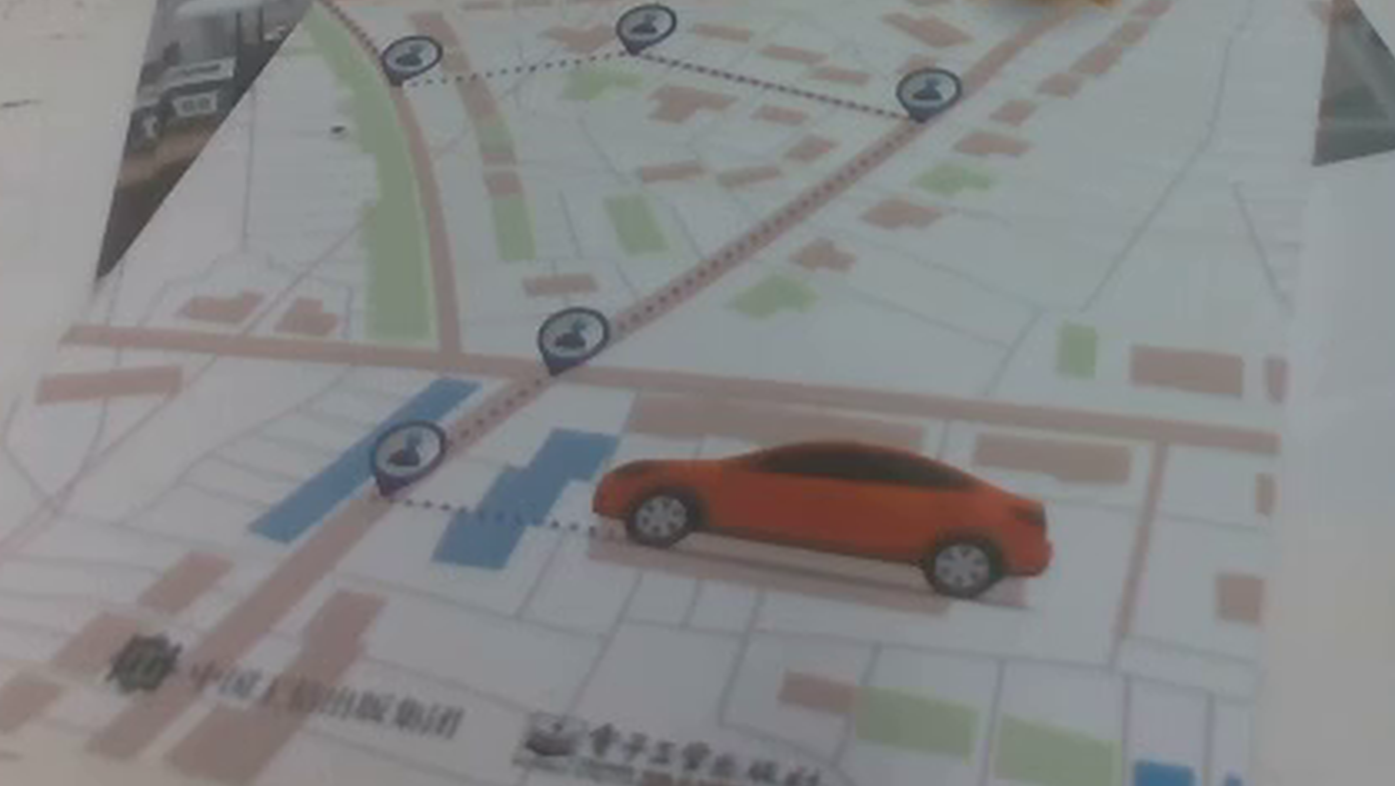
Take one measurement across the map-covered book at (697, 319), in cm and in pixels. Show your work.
Actual size ≈ 17.7 cm
Edges: (123, 262), (1290, 378)
Size in the image = √((1290 - 123)² + (378 - 262)²) = 1173 px
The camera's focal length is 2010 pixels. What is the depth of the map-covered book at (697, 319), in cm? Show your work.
Distance from the camera = focal length · actual size / size in the image = 2010 · 17.7 / 1173 = 30.3 cm
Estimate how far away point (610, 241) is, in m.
0.311
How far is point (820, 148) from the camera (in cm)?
32.5
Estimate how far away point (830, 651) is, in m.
0.254
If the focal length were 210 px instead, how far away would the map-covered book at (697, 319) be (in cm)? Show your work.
Distance from the camera = focal length · actual size / size in the image = 210 · 17.7 / 1173 = 3.2 cm
